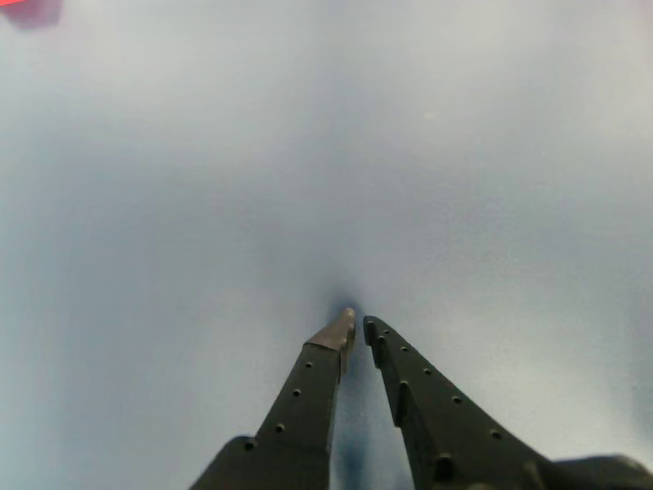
the spot at (329, 48) depth estimate	13.0 centimeters
depth reading for the spot at (90, 389)	11.4 centimeters
distance from camera to the spot at (132, 58)	13.3 centimeters
camera-to-spot at (299, 180) distance	12.2 centimeters
